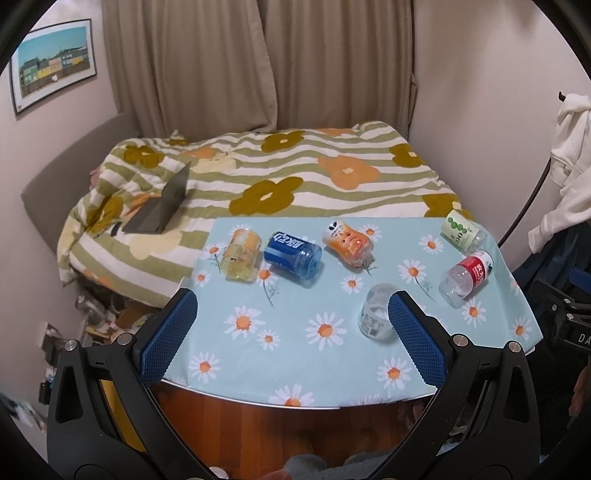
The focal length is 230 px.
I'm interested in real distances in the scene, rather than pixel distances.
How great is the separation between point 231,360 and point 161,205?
63.1cm

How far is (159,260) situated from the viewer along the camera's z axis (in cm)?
71.7

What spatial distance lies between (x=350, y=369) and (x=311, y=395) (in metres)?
0.069

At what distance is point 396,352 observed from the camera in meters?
0.285

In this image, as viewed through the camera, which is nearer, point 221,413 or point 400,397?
point 400,397

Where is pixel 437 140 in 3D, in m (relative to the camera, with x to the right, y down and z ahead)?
(0.848, -0.506, 1.088)

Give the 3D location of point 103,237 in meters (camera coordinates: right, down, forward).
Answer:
(-0.872, 0.054, 0.771)

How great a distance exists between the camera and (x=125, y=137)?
1260 millimetres

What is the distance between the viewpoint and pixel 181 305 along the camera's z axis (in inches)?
3.54

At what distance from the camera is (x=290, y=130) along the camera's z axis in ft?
4.560

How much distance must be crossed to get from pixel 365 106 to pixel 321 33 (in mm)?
640

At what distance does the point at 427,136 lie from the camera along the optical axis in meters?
1.190

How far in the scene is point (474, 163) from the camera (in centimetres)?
79.8

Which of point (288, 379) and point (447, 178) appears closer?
point (288, 379)

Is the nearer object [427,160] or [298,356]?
[298,356]

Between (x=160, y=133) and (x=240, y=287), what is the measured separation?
165.1cm

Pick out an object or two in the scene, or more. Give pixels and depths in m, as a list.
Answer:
- daisy-print tabletop [295,354]: 0.301 m

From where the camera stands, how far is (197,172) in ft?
3.475
